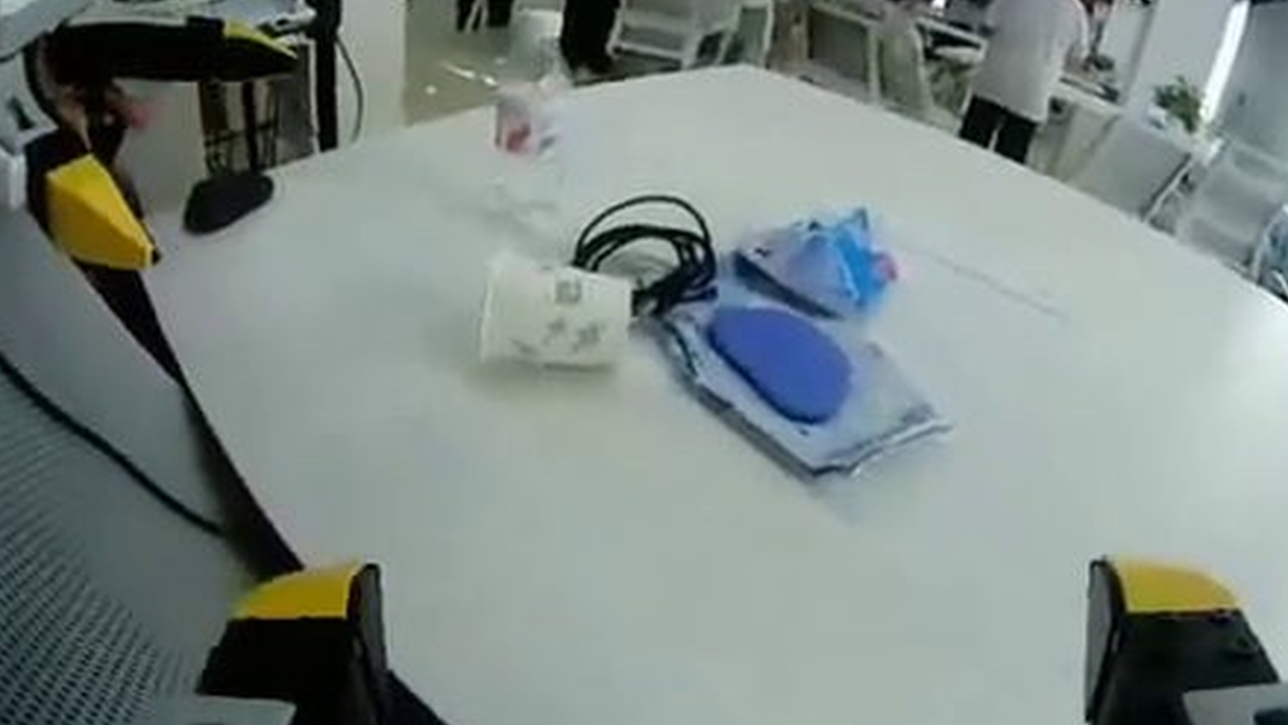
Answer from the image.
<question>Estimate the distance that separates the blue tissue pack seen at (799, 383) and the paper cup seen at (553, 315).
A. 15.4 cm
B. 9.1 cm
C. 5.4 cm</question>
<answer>A</answer>
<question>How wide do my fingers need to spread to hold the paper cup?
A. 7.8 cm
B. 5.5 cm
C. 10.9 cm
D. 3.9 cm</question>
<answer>B</answer>
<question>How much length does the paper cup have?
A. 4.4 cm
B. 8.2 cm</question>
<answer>B</answer>
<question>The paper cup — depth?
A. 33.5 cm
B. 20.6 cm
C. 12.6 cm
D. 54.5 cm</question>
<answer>A</answer>
